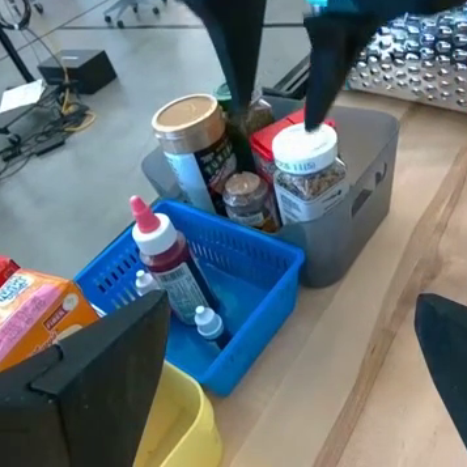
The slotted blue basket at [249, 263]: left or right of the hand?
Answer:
left
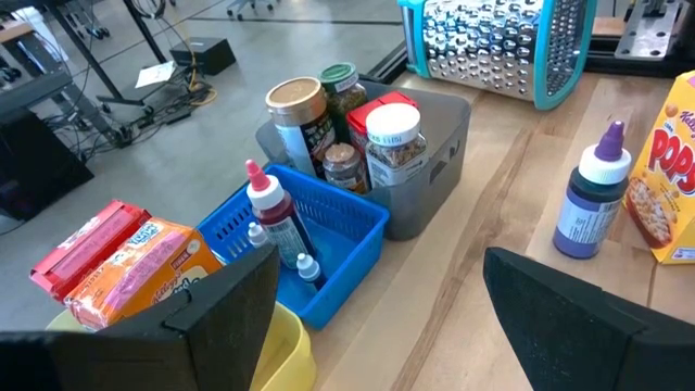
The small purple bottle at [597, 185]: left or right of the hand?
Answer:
right
